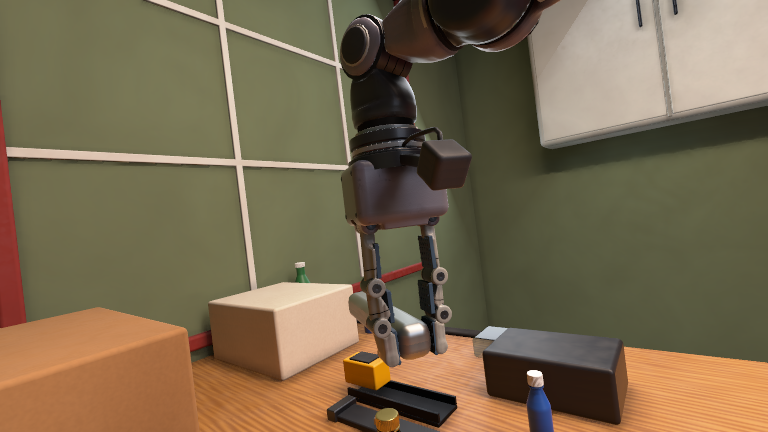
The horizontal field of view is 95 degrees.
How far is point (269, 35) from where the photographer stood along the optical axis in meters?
1.427

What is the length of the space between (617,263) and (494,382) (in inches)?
77.12

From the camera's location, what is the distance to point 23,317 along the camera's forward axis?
80.4 cm

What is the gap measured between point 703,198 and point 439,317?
235.7 centimetres

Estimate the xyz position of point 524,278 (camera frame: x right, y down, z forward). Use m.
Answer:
(1.017, 0.452, 2.551)

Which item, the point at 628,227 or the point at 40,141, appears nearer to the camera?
the point at 40,141

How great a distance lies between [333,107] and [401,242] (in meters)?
0.806

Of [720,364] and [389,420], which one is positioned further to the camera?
[720,364]

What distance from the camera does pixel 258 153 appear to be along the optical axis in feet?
4.380

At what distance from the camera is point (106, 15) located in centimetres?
100.2

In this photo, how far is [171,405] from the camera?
477 mm

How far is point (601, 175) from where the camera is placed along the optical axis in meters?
2.208

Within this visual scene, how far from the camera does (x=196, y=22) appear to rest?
3.938 feet

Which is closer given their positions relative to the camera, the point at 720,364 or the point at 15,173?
the point at 720,364

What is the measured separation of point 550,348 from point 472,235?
81.42 inches

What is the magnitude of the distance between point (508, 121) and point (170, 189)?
221.2cm

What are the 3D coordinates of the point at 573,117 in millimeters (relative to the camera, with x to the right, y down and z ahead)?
(1099, -571, 2045)

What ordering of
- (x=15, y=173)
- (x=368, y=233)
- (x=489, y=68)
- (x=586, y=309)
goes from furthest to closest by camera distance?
(x=489, y=68)
(x=586, y=309)
(x=15, y=173)
(x=368, y=233)

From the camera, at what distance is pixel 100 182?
953 millimetres

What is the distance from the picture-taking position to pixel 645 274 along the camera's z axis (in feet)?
6.907

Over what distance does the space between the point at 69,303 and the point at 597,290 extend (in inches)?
101.56

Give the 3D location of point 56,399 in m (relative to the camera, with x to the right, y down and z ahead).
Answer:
(-0.364, 0.204, 0.391)

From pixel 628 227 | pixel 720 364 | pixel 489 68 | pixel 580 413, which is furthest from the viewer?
pixel 489 68
